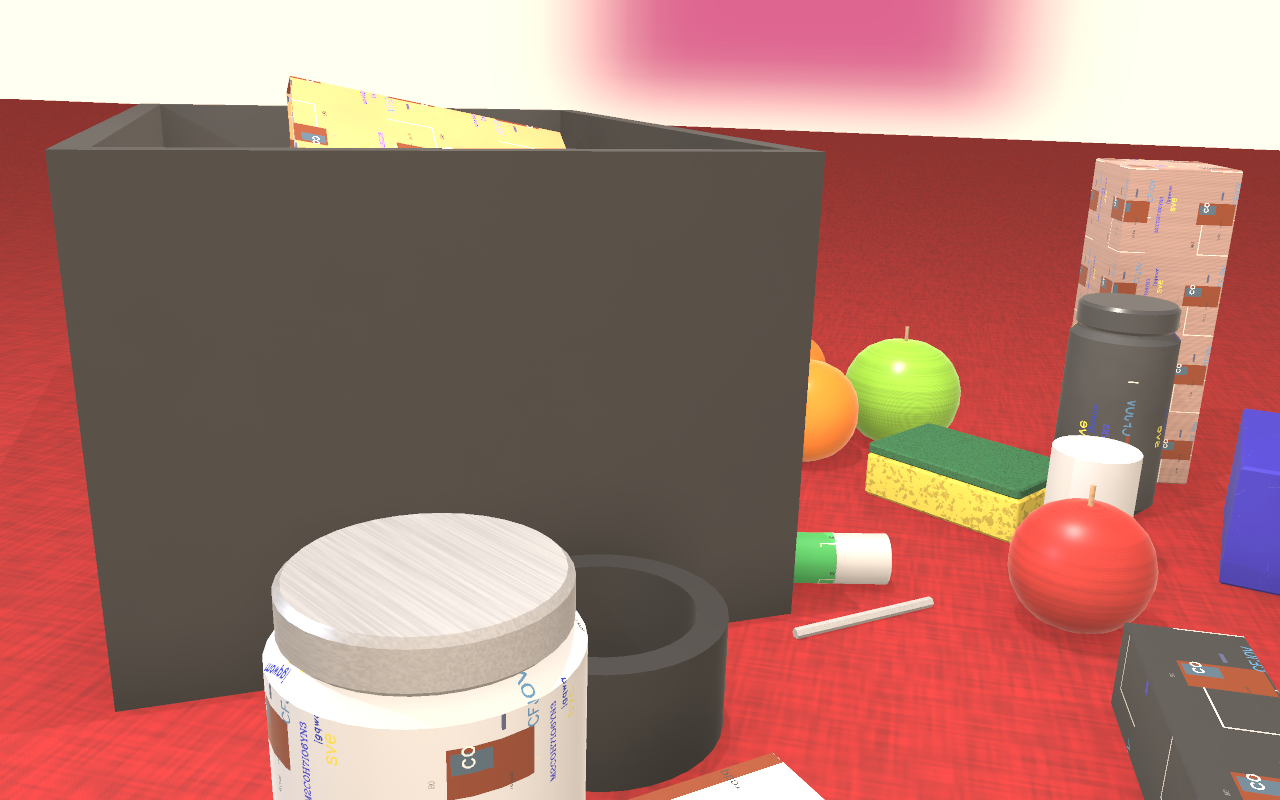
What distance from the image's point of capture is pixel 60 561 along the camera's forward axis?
22.48 inches

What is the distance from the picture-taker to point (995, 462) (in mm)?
657

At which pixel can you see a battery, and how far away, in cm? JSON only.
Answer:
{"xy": [842, 558], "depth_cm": 55.7}

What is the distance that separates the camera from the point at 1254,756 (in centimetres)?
36.7

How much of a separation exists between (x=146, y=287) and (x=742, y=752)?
11.14 inches

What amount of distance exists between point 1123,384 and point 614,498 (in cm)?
33.2

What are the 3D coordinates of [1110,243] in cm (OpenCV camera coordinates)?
(29.9, -9.9, 70.2)

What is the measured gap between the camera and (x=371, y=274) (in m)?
0.427

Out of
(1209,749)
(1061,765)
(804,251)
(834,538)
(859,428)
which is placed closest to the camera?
(1209,749)

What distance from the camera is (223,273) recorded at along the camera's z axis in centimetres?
40.9

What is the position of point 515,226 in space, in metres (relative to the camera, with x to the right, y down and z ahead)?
(-0.050, -0.069, 0.440)

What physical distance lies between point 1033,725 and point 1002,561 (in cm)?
16.3

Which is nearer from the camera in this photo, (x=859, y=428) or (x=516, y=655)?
(x=516, y=655)

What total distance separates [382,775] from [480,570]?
54mm

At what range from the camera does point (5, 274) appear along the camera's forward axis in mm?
1291

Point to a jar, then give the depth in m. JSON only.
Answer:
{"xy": [1122, 376], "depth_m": 0.639}

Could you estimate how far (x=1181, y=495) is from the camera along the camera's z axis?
2.319 ft

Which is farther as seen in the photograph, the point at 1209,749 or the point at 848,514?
the point at 848,514

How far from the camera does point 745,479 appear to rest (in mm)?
508
